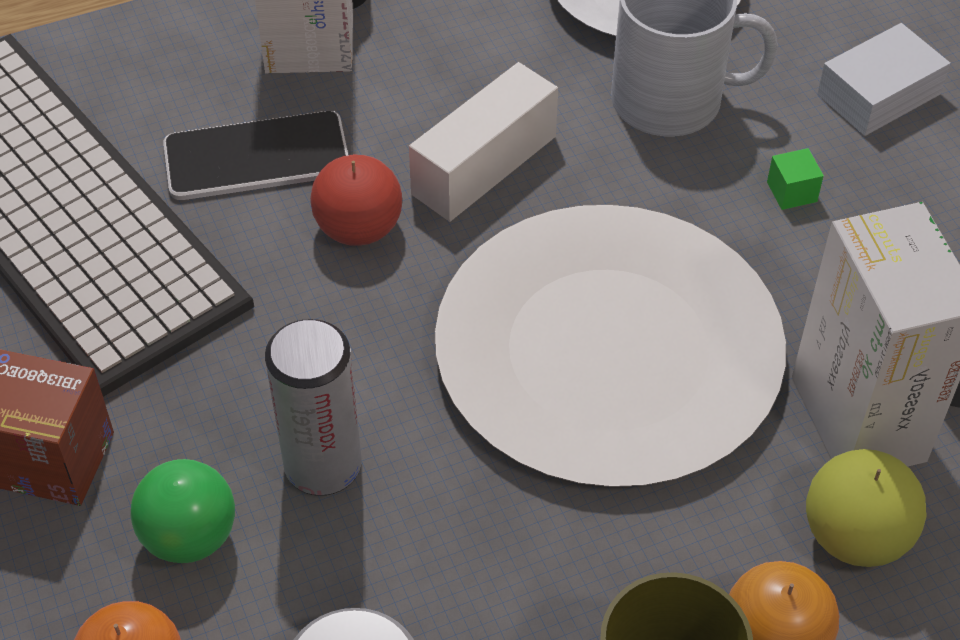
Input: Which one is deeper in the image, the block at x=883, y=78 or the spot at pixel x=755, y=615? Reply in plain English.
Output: the block at x=883, y=78
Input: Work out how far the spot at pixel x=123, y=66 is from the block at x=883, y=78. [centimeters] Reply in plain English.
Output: Just about 62 cm.
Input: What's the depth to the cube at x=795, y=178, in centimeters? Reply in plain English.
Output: 126 cm, roughly.
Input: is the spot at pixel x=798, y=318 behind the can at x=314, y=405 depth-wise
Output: yes
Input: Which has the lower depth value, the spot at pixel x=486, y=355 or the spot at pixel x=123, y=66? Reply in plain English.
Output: The spot at pixel x=486, y=355 is the nearer one.
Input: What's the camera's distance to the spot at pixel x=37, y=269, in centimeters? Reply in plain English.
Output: Depth: 122 cm.
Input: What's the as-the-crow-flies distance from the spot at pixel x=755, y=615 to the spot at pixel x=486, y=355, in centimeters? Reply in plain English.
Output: Estimated: 28 cm.
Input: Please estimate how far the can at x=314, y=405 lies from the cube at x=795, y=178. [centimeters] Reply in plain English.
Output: Estimated: 44 cm.
